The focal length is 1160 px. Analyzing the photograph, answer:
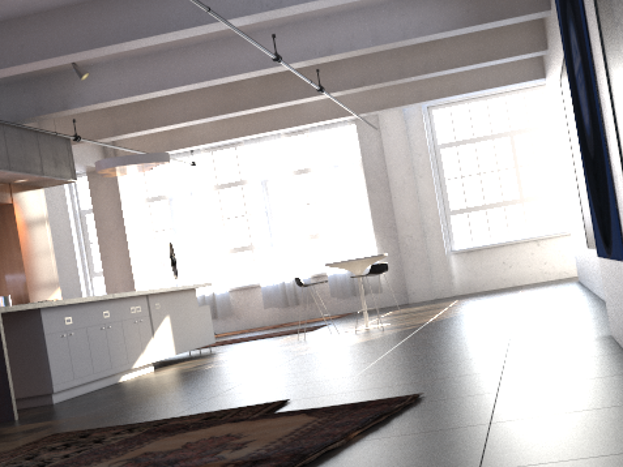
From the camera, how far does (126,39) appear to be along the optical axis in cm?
1188

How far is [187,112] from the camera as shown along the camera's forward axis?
58.4 feet

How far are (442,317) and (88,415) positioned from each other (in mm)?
7025

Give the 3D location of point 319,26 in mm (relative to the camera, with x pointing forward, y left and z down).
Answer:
(14469, -92, -2563)

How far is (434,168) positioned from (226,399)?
1508 cm

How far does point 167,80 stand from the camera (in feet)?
48.7

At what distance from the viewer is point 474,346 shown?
30.9 feet

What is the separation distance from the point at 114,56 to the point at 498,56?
5651 mm

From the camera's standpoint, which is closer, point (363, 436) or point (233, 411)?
point (363, 436)

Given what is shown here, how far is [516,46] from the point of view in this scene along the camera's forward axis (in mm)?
16860

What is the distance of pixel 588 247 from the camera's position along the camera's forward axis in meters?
14.3

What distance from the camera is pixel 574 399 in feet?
17.5

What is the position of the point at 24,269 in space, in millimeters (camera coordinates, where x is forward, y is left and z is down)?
(15463, 3860, 484)

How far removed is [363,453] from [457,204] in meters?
18.3

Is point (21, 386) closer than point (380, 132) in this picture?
Yes

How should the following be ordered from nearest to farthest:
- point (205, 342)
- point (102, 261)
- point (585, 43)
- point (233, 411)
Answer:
point (585, 43) → point (233, 411) → point (205, 342) → point (102, 261)

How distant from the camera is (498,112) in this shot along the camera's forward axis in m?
22.7

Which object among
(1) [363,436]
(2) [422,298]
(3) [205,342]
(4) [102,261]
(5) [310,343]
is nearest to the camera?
(1) [363,436]

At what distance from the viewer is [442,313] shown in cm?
1609

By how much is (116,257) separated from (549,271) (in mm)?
8258

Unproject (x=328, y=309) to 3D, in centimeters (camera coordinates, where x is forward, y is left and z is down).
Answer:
(2302, -34, 153)

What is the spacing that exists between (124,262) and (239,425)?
1492 centimetres

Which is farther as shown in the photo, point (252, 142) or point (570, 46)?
point (252, 142)
